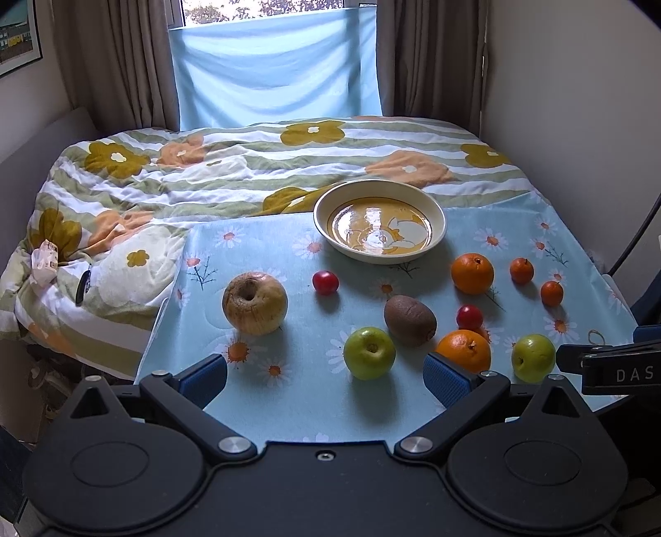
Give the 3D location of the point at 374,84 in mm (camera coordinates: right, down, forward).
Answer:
(267, -1085, 1384)

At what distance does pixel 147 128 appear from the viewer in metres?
1.28

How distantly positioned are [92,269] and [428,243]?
869 mm

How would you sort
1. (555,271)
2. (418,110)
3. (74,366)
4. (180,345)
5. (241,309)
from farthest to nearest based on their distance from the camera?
(418,110), (74,366), (555,271), (180,345), (241,309)

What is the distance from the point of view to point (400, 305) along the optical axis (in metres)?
0.33

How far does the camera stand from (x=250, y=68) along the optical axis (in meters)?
1.29

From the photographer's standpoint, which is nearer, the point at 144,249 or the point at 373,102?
the point at 144,249

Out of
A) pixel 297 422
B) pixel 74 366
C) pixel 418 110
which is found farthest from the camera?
pixel 418 110

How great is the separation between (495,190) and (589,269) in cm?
53.3

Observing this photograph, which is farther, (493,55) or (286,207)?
(493,55)

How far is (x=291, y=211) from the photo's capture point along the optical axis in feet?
2.59

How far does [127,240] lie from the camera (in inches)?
30.26

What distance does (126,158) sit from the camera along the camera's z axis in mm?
1037

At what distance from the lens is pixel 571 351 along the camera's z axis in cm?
15.0

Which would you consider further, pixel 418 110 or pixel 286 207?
pixel 418 110

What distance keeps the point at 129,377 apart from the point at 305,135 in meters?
1.06

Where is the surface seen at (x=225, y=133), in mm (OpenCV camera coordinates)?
(-428, -655, 1158)

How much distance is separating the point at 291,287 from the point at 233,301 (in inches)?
3.93

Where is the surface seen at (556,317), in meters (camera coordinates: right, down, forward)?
(0.321, 0.043, 0.336)

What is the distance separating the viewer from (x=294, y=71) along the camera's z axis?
1.33 metres

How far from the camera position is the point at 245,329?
1.036 feet

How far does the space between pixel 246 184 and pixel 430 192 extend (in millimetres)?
584

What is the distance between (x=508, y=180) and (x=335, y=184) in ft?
1.90
